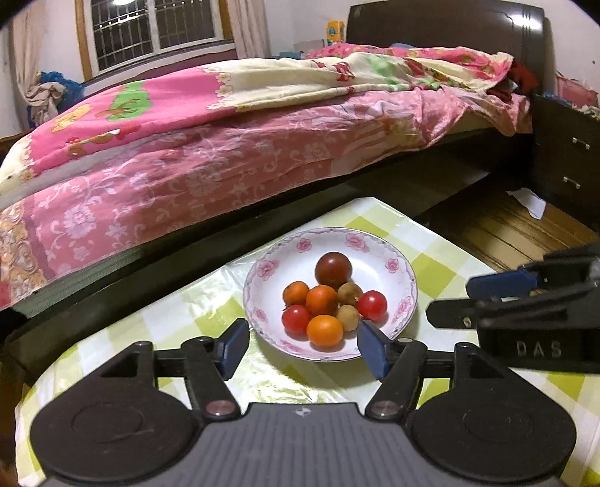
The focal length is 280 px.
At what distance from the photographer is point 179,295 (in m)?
0.331

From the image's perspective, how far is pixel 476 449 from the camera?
0.129ft

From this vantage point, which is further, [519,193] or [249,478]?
[519,193]

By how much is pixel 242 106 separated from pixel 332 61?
293 mm

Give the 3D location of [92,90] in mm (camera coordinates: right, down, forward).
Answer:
(-1894, -1528, 1611)

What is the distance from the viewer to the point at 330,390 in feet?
0.786

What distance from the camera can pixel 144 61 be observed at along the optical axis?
1.824 metres

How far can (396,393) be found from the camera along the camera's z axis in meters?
0.065

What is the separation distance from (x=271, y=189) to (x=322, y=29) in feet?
8.757

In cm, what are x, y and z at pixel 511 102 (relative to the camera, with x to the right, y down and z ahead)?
(79.9, -60.3, 71.1)

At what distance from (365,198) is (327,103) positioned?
0.170 meters

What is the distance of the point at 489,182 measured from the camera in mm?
1084

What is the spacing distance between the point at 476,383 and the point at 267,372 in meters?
0.227

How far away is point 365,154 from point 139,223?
1.165 ft

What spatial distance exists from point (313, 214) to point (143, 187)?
0.247 metres

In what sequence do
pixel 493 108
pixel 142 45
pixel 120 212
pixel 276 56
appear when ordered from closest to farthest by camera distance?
pixel 120 212 → pixel 493 108 → pixel 142 45 → pixel 276 56

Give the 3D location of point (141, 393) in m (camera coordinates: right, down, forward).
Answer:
(-0.042, 0.035, 0.058)

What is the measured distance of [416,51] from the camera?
999 mm

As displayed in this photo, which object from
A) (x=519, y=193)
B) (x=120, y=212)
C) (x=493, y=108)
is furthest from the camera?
(x=519, y=193)

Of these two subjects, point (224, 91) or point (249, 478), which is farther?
point (224, 91)

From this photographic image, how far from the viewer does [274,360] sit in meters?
0.269

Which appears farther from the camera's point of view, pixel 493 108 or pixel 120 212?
pixel 493 108

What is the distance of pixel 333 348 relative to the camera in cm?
25.7
